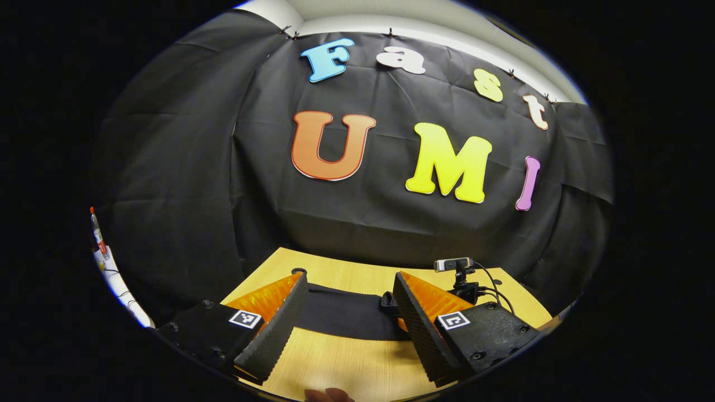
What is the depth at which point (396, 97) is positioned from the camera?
532mm

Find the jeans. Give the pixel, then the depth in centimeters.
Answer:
(341, 316), 32.4 centimeters

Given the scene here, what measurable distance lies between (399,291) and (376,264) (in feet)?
1.90

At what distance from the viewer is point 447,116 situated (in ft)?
1.75

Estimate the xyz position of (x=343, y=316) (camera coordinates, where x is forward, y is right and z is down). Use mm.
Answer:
(323, -31, 280)

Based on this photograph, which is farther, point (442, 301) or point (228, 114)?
point (228, 114)

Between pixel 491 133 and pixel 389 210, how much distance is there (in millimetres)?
585

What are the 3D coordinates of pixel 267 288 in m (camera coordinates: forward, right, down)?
(0.100, -0.062, 0.066)

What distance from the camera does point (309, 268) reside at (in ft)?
1.71

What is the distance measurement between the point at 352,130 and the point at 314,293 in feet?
1.90

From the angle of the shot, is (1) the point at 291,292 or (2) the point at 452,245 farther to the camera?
(2) the point at 452,245

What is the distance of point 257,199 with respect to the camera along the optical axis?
2.121ft

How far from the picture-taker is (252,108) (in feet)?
1.81

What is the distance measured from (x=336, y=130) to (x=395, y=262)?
1.967 ft

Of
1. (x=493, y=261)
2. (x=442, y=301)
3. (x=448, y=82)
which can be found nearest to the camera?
(x=442, y=301)

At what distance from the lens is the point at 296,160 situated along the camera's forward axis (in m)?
0.60

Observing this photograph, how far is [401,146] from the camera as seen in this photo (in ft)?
1.87

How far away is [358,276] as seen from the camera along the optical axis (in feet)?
1.72
